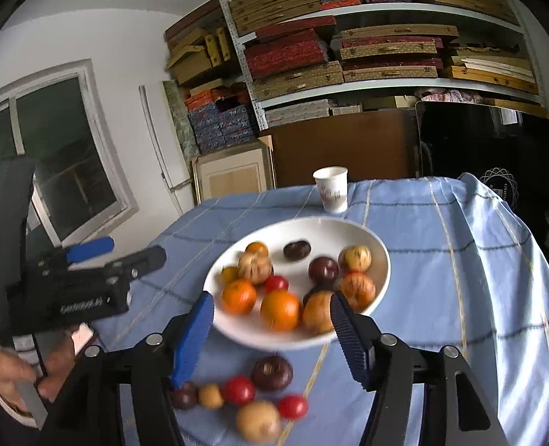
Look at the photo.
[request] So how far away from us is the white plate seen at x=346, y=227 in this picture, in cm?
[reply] roughly 35.4 cm
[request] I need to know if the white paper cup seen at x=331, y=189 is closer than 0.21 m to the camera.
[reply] no
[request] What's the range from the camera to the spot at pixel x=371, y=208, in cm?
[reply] roughly 44.8 cm
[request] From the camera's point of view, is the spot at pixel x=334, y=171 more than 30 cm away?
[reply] yes
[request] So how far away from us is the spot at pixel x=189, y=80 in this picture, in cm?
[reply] roughly 140.2 cm
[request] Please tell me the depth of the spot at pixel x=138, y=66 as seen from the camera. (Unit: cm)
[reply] roughly 114.8 cm
